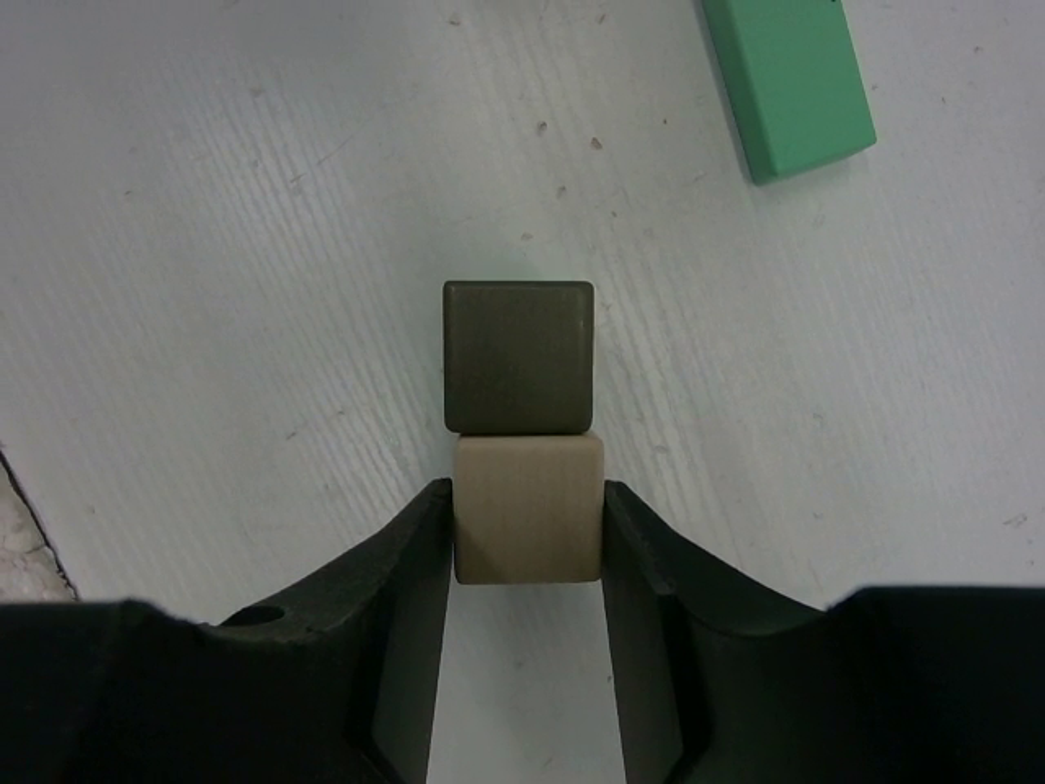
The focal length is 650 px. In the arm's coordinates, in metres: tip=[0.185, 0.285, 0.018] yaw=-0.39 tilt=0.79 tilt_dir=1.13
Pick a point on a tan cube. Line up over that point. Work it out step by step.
Tan cube: pixel (528, 507)
Spot straight below the gripper: (529, 479)
Offset right in the image ≈ -0.001 m
Offset up in the image ≈ 0.000 m
Image right, in the arm's axes = (cos(yaw), sin(yaw)) = (cos(-0.39), sin(-0.39)) = (0.925, -0.380)
Image up, in the arm's axes = (-sin(yaw), cos(yaw)) = (0.380, 0.925)
Move = offset right × image right + offset up × image up = -0.001 × (0.925, -0.380) + 0.000 × (0.380, 0.925) = (-0.001, 0.000) m
Goal = tip + move = (0.185, 0.285) + (-0.001, 0.000) = (0.184, 0.285) m
Length of the move = √((-0.001)² + 0.000²) = 0.001 m
Already lined up (within 0.02 m)? 0.001 < 0.02, so yes
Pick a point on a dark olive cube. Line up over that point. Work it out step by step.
Dark olive cube: pixel (516, 356)
Spot straight below the gripper: (529, 479)
Offset right in the image ≈ -0.003 m
Offset up in the image ≈ 0.029 m
Image right, in the arm's axes = (cos(yaw), sin(yaw)) = (cos(-0.39), sin(-0.39)) = (0.925, -0.380)
Image up, in the arm's axes = (-sin(yaw), cos(yaw)) = (0.380, 0.925)
Move = offset right × image right + offset up × image up = -0.003 × (0.925, -0.380) + 0.029 × (0.380, 0.925) = (0.008, 0.028) m
Goal = tip + move = (0.185, 0.285) + (0.008, 0.028) = (0.193, 0.313) m
Length of the move = √(0.008² + 0.028²) = 0.029 m
Already lined up (within 0.02 m)? 0.029 ≥ 0.02, so no
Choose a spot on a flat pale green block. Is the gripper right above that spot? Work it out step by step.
Flat pale green block: pixel (787, 82)
Spot straight below the gripper: (529, 479)
Offset right in the image ≈ 0.068 m
Offset up in the image ≈ 0.099 m
Image right, in the arm's axes = (cos(yaw), sin(yaw)) = (cos(-0.39), sin(-0.39)) = (0.925, -0.380)
Image up, in the arm's axes = (-sin(yaw), cos(yaw)) = (0.380, 0.925)
Move = offset right × image right + offset up × image up = 0.068 × (0.925, -0.380) + 0.099 × (0.380, 0.925) = (0.101, 0.066) m
Goal = tip + move = (0.185, 0.285) + (0.101, 0.066) = (0.286, 0.351) m
Length of the move = √(0.101² + 0.066²) = 0.121 m
Lined up (within 0.02 m)? 0.121 ≥ 0.02, so no
